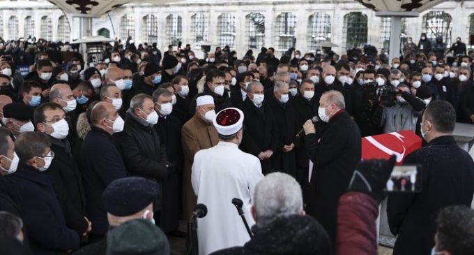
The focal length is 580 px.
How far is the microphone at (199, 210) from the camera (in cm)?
409.0
